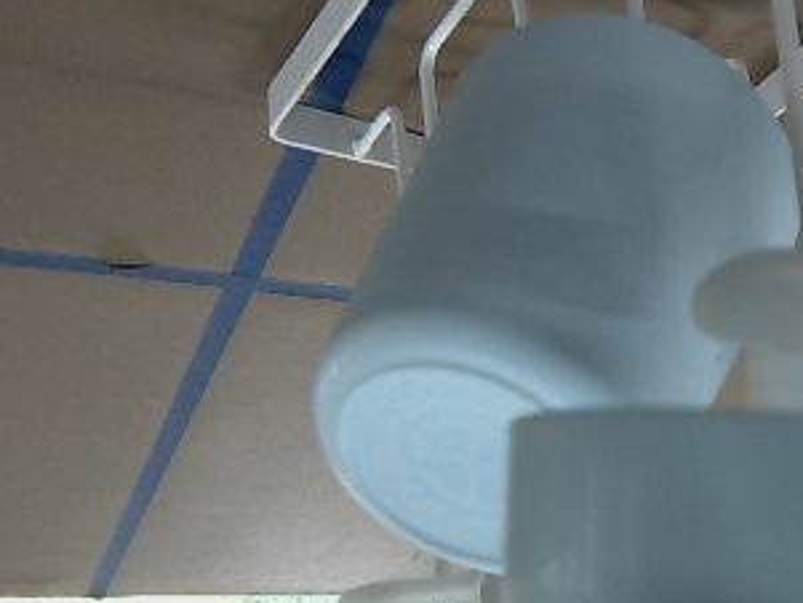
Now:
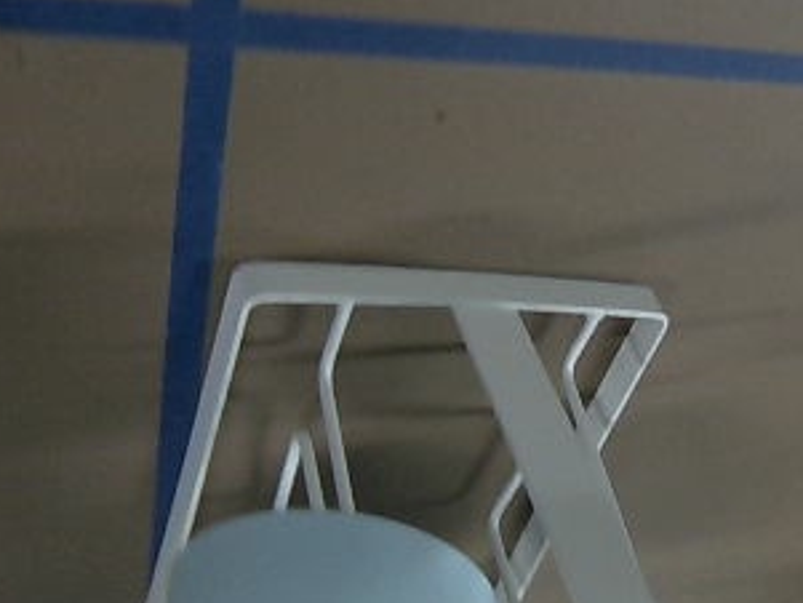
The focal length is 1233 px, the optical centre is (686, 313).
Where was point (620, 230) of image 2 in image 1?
out of view
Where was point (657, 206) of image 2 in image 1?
out of view
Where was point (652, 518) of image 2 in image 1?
out of view
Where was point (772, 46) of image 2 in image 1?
out of view
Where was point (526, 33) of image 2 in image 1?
out of view
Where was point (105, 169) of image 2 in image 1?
out of view
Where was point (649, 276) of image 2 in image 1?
out of view
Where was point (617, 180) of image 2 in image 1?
out of view
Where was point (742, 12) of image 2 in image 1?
out of view
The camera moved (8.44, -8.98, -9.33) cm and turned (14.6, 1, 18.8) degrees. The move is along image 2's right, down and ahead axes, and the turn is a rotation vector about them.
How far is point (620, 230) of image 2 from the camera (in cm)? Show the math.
In image 1: out of view, so can't triangulate
Depth ~ 37.0 cm
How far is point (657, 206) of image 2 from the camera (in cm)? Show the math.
In image 1: out of view, so can't triangulate
Depth ~ 37.0 cm
